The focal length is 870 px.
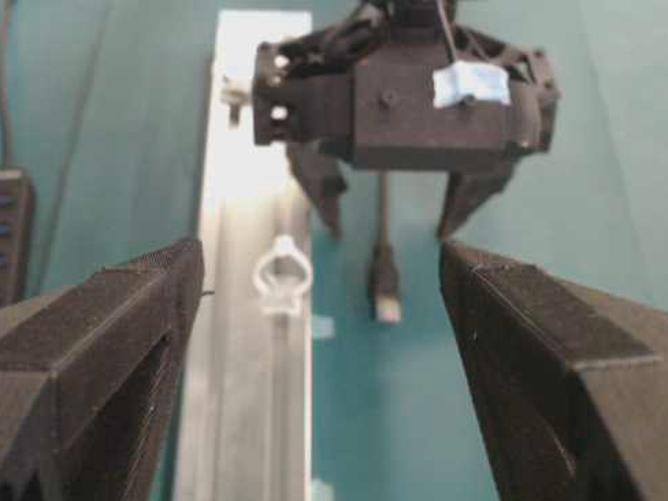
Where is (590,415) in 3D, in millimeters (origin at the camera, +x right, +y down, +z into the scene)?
(23, 15, 79)

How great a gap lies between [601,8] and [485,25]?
9.2cm

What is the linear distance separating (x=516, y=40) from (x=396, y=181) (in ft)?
0.523

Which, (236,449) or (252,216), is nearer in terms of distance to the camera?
(236,449)

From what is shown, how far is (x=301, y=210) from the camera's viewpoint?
48.9cm

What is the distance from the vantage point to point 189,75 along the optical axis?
1.868 ft

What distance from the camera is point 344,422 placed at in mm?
434

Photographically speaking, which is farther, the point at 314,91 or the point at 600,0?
the point at 600,0

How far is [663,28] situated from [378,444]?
386 mm

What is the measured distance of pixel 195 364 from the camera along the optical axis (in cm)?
42.7

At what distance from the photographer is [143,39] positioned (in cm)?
58.9

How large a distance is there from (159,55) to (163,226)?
0.472 feet

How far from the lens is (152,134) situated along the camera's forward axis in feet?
1.768

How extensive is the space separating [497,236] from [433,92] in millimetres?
190

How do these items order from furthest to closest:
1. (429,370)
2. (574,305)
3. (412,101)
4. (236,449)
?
1. (429,370)
2. (236,449)
3. (412,101)
4. (574,305)

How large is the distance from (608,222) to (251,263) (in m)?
0.214

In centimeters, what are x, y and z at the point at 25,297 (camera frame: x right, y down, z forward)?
(-16.5, 2.5, 47.0)

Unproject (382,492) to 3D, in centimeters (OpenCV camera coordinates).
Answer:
(2.3, 11.4, 41.5)

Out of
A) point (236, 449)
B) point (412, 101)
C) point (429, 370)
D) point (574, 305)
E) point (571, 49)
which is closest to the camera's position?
point (574, 305)

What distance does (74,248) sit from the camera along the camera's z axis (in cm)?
48.8

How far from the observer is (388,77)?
1.087 ft

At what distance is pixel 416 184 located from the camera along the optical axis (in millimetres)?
523

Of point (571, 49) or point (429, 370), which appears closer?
point (429, 370)
